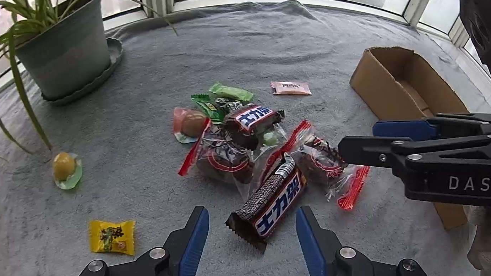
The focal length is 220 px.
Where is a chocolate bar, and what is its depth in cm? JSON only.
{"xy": [257, 219], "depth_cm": 15.0}
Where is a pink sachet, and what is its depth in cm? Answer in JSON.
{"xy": [281, 88], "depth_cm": 25.7}
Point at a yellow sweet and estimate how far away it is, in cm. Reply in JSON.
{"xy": [64, 164], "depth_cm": 15.9}
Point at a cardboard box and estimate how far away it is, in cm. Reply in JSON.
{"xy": [395, 81], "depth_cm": 20.2}
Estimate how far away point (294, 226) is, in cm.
17.4
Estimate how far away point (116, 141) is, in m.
0.196
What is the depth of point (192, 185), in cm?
18.3
